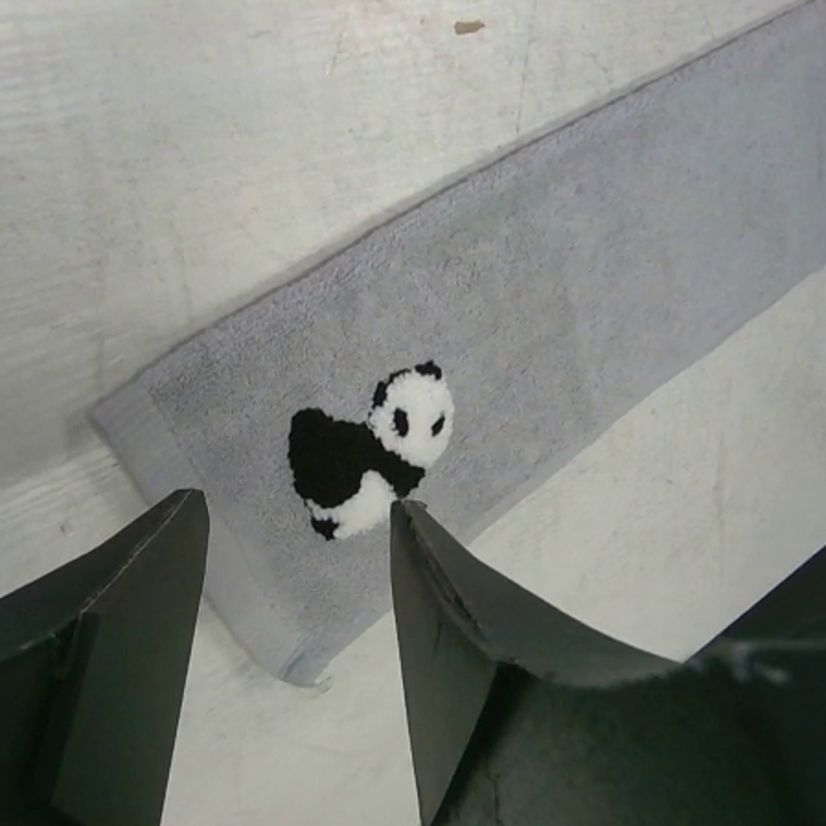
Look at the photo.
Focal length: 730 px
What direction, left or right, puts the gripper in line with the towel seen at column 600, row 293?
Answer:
Right!
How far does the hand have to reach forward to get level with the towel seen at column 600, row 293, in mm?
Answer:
The towel seen at column 600, row 293: 149mm.
